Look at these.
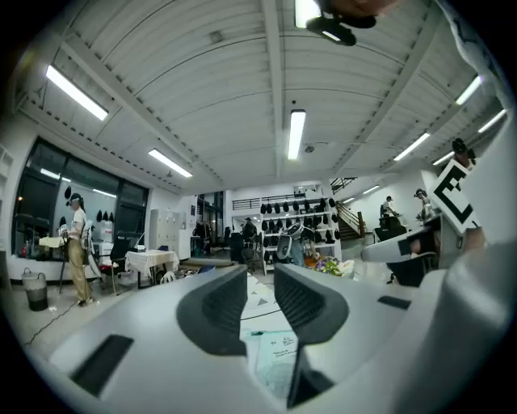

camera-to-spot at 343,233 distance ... 5.04 meters
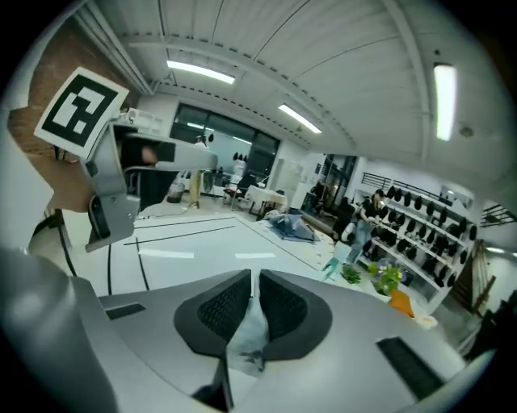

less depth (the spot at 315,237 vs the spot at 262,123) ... the spot at 315,237
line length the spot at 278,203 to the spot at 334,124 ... 2.32 meters
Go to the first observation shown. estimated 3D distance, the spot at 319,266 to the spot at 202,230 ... 4.69 meters
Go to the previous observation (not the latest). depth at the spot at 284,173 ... 3.80 meters
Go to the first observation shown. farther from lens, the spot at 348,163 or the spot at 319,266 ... the spot at 348,163
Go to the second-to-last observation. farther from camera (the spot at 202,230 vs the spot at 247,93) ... the spot at 202,230
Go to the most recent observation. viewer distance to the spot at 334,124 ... 2.17 meters
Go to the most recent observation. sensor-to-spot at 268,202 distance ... 2.81 meters
